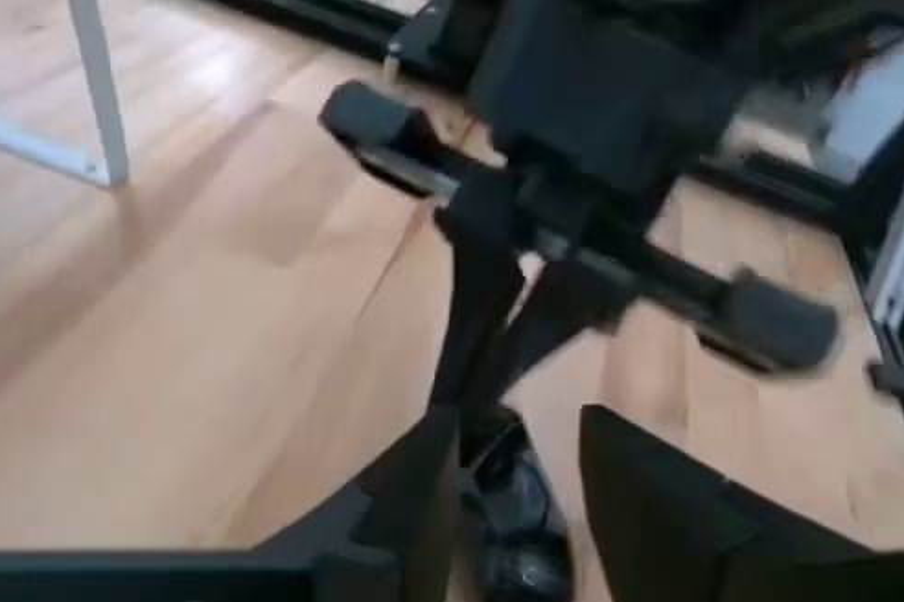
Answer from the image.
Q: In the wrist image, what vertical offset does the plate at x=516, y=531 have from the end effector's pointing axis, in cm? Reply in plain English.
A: A correction of 8.1cm down.
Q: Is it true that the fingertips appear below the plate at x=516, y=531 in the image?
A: No.
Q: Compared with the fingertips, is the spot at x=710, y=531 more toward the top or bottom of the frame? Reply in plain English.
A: The spot at x=710, y=531 is nearer the bottom of the frame than the fingertips.
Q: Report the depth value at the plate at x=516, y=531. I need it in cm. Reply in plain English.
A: It's roughly 20.8cm from the lens.
